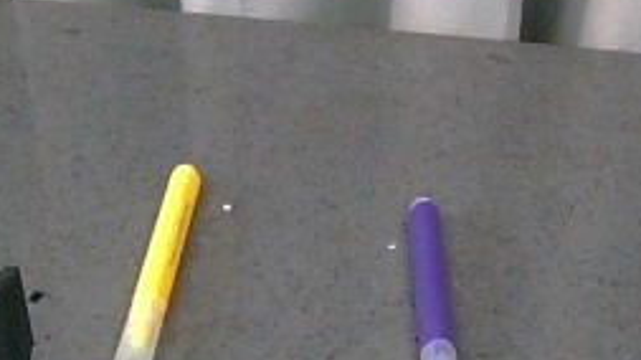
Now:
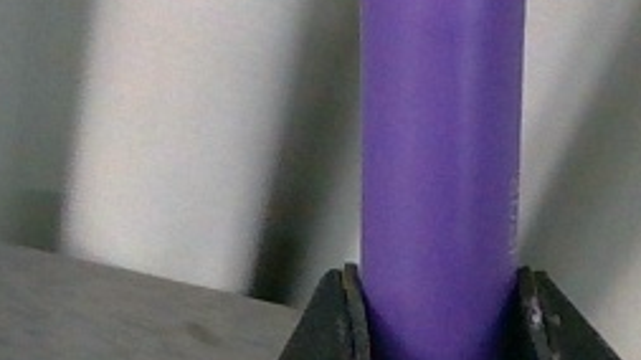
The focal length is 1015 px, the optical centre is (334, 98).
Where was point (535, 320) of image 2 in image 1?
on the gripper
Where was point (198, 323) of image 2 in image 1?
[497, 52]
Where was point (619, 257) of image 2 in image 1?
out of view
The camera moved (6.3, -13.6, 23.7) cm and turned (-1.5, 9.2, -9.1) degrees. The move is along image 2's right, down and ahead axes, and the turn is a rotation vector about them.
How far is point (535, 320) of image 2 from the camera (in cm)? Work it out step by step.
Same point in image 1: it moves with the camera, so can't triangulate
Depth by eye ≈ 8.8 cm
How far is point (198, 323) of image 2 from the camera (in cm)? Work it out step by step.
Same point in image 1: (497, 52)
Lens distortion: small
Corrected for the turn = (497, 52) rotated by (1.5, -9.2, 9.1) degrees = (341, 39)
Disparity in y = 39 - 323 = -284 px
Pixels from centre = 39 - 98 = -59 px
Depth = (focal length × move down - pixels from centre × move ahead) / disparity = (1015 × (-13.6) - (-59) × 23.7) / (-284) = (-13804 - (-1398.3)) / (-284) = -12405.7 / (-284) = 43.7 cm
